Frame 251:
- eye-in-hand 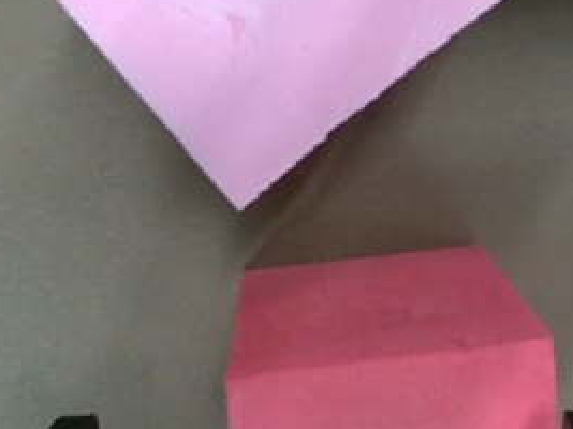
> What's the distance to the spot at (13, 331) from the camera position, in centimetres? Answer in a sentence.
The picture puts the spot at (13, 331) at a depth of 21.7 cm.
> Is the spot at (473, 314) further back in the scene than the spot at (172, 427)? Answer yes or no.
no
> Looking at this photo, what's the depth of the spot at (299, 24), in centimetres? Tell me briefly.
The spot at (299, 24) sits 13.8 cm from the camera.
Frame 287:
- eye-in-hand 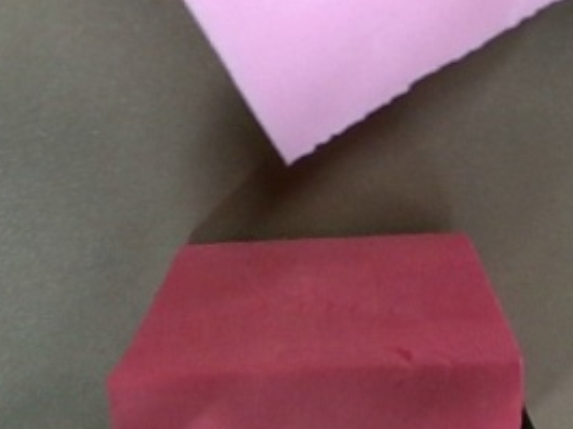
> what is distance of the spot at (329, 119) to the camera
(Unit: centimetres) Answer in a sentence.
From where the picture was taken, the spot at (329, 119) is about 11.3 cm away.
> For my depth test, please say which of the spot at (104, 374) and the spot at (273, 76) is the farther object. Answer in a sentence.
Comparing the spot at (273, 76) and the spot at (104, 374), the more distant object is the spot at (104, 374).
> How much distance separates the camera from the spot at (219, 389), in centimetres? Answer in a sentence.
From the viewpoint of this photo, the spot at (219, 389) is 12.6 cm away.
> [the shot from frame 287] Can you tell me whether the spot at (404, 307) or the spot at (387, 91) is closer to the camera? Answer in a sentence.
Of the spot at (404, 307) and the spot at (387, 91), nearest the camera position is the spot at (387, 91).
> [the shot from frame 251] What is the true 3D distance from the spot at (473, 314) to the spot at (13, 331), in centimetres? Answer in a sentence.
The spot at (13, 331) lies at a distance from the spot at (473, 314) of about 11.5 cm.
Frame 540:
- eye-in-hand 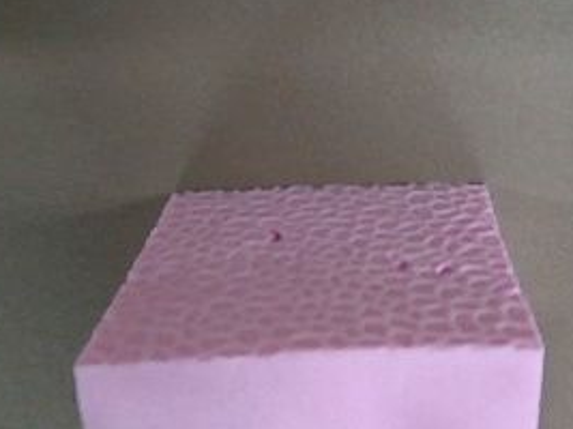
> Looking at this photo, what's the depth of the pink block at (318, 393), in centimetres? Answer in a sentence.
The pink block at (318, 393) appears at a camera distance of 10.5 cm.
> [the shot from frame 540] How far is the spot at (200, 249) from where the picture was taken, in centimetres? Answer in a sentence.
The distance between the lens and the spot at (200, 249) is 13.4 cm.
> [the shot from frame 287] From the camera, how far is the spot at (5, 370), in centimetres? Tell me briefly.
The spot at (5, 370) is at a depth of 19.4 cm.
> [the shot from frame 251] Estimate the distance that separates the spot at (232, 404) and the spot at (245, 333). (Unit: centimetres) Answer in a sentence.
In the real scene, the spot at (232, 404) and the spot at (245, 333) are separated by 2.1 cm, point to point.
